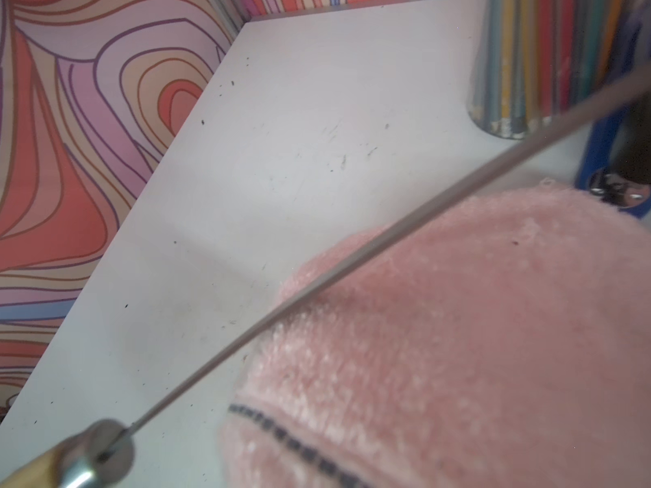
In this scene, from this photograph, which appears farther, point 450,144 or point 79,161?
point 79,161

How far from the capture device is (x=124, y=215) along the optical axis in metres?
0.47

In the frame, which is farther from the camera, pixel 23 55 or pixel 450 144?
pixel 23 55

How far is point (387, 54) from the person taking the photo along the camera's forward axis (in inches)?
12.36

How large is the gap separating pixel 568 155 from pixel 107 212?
596mm

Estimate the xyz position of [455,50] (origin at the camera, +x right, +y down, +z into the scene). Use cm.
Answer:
(13.0, -18.1, 27.8)

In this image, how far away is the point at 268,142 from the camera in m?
0.34

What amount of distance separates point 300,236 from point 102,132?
1.256ft

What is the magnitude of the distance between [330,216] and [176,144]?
0.31 meters

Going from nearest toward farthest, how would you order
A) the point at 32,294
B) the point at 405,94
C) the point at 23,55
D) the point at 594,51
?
the point at 594,51 < the point at 405,94 < the point at 23,55 < the point at 32,294

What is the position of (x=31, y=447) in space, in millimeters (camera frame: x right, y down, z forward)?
(-349, 225, 312)

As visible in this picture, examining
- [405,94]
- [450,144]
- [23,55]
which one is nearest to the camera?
[450,144]

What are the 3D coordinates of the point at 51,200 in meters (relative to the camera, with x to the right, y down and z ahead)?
(-0.400, -0.059, 0.385)

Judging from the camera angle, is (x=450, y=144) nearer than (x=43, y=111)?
Yes

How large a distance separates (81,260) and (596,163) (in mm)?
635

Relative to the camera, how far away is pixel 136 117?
0.44 m

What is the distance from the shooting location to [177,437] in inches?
9.53

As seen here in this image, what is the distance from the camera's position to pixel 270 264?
271mm

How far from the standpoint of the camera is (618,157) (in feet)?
0.50

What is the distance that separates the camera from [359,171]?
0.27 m

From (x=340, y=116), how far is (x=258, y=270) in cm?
18.2

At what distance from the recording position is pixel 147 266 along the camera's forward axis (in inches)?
13.59

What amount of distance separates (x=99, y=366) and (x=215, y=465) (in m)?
0.20
